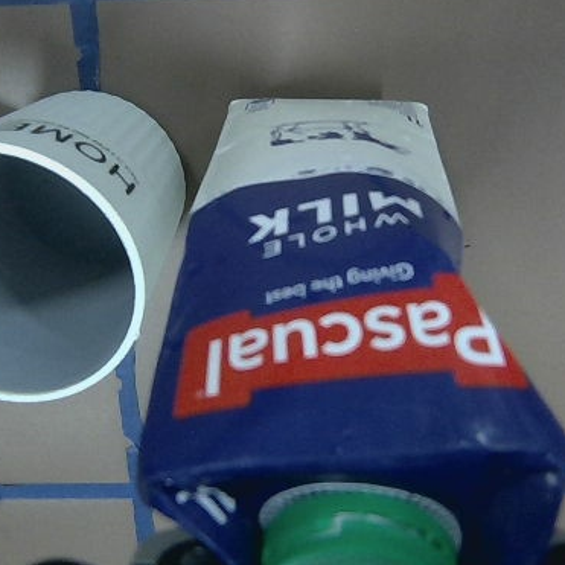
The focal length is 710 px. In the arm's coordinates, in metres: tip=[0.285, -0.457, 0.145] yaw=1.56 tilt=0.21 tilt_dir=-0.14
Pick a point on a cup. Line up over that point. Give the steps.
Cup: at (14, 236)
Spot straight below the gripper: (309, 257)
Offset right in the image ≈ -0.120 m
Offset up in the image ≈ 0.017 m
Image right, in the arm's axes = (cos(yaw), sin(yaw)) = (cos(1.56), sin(1.56)) = (0.011, 1.000)
Image up, in the arm's axes = (-sin(yaw), cos(yaw)) = (-1.000, 0.011)
Move = offset right × image right + offset up × image up = -0.120 × (0.011, 1.000) + 0.017 × (-1.000, 0.011) = (-0.018, -0.120) m
Goal = tip + move = (0.285, -0.457) + (-0.018, -0.120) = (0.267, -0.577) m
Distance to move = √((-0.018)² + (-0.120)²) = 0.121 m
Lined up before moving (within 0.02 m)? 0.121 ≥ 0.02, so no
